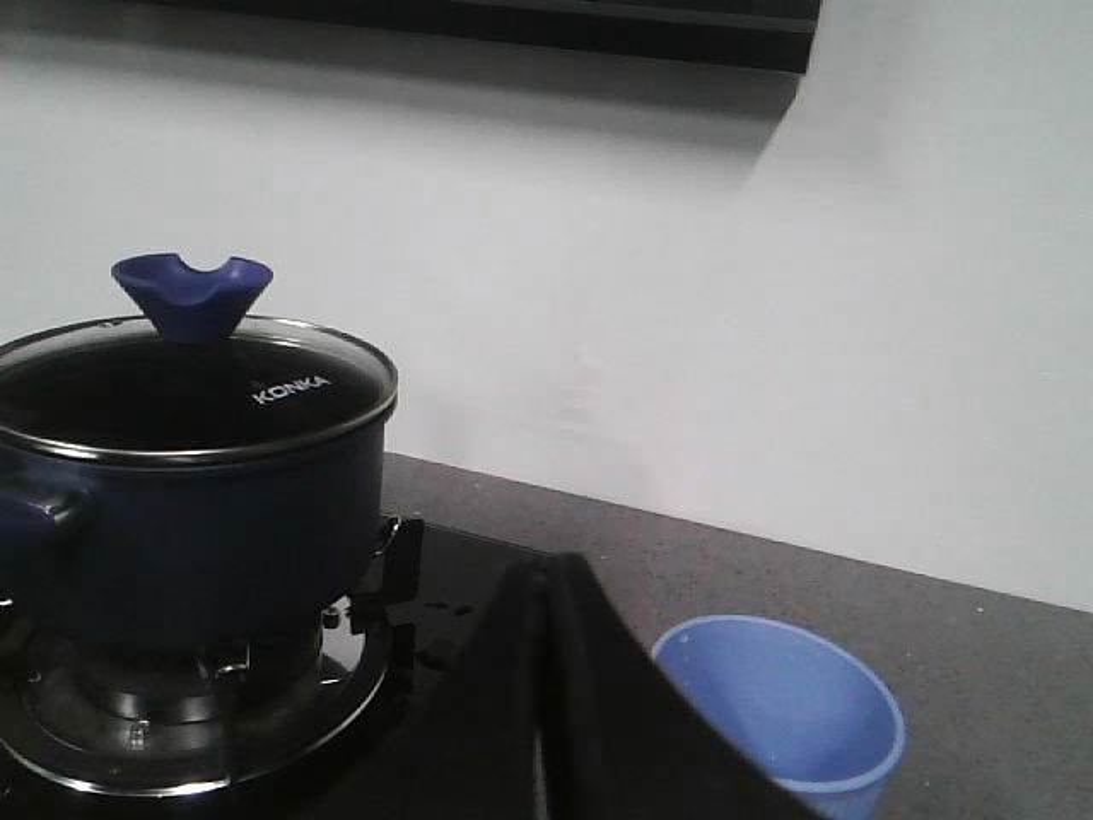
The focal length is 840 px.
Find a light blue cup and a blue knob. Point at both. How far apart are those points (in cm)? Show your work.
Light blue cup: pixel (786, 708), depth ≈ 31.6 cm
Blue knob: pixel (193, 291), depth ≈ 34.3 cm
Difference in the image plane ≈ 28.1 cm
Depth difference = 34.3 − 31.6 = 2.7 cm
Total distance = √(difference in the image plane² + depth difference²) = √(28.1² + 2.7²) = 28.2 cm
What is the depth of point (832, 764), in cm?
29.8
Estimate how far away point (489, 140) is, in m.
0.57
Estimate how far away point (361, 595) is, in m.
0.45
